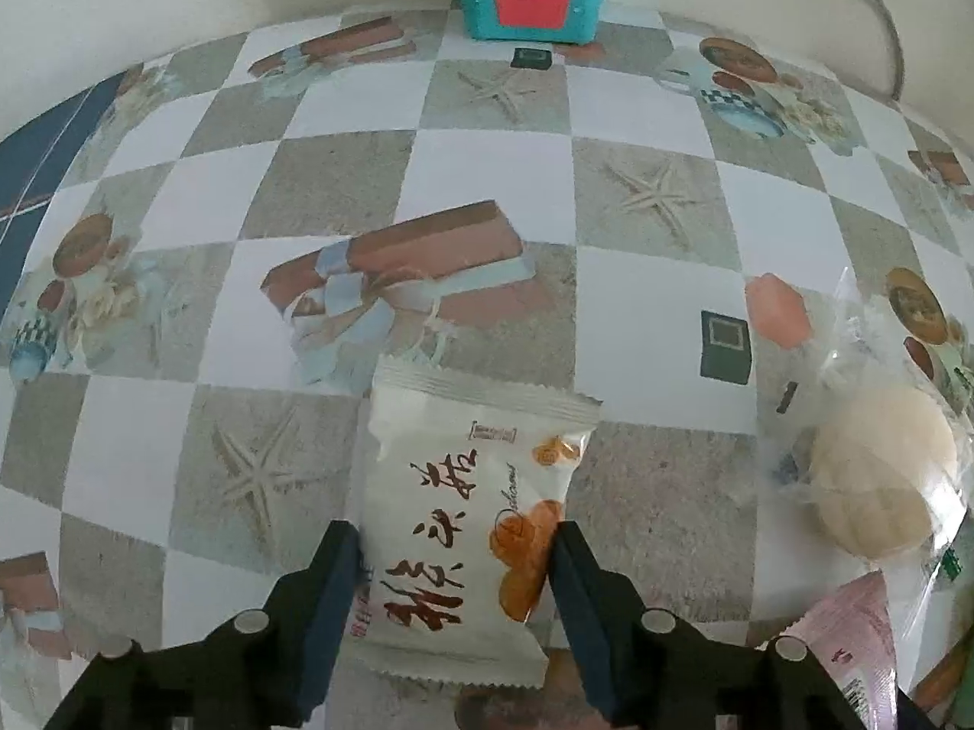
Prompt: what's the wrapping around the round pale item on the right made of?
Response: Thin clear plastic

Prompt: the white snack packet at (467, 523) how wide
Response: ~1.9 inches

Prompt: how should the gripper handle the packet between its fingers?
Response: Squeeze gently by the sides, contents may crush

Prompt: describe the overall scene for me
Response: A dark two-fingered gripper is over a surface with a grey and white checked pattern decorated with starfish and other printed pictures. A cream wrapped snack with Chinese writing sits between the fingers, with a round pale item in clear wrapping and part of a pink packet to the right. A turquoise and red object is partly visible at the top edge.

